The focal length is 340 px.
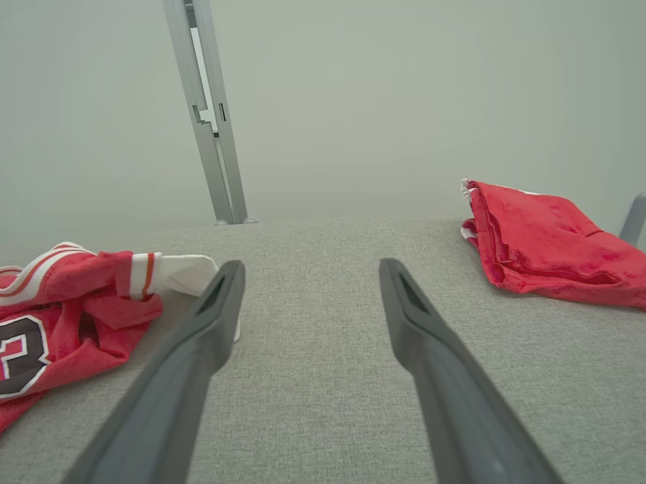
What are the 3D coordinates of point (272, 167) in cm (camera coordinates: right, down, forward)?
(-11.4, -16.4, 74.1)

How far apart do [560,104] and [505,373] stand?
691 mm

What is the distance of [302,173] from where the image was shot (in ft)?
2.459

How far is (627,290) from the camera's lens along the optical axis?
0.285 m

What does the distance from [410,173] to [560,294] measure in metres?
0.495

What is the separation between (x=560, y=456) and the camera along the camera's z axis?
7.77 inches

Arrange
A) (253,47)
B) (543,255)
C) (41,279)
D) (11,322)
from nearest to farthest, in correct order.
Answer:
(41,279) < (11,322) < (543,255) < (253,47)

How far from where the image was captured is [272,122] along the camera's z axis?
69.4 centimetres

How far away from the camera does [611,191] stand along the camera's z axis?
805 mm

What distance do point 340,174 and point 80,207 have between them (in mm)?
625

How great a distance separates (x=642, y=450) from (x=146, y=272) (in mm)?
316

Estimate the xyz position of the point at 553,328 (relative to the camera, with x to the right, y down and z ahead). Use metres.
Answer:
(0.185, 0.070, 0.280)

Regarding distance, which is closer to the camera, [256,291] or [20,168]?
[256,291]

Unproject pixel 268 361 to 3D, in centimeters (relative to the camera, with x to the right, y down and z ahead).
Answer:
(-4.2, 9.2, 25.6)

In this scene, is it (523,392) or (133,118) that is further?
(133,118)

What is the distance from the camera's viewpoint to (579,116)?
28.30 inches

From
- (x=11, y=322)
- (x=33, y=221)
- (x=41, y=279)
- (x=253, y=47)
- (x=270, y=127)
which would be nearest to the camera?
(x=41, y=279)

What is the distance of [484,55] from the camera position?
65.4 centimetres

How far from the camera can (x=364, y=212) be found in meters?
0.801

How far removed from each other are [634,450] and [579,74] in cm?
73.4

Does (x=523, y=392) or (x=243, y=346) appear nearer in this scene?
(x=523, y=392)

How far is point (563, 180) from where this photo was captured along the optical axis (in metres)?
0.787

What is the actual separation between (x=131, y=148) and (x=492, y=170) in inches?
31.28
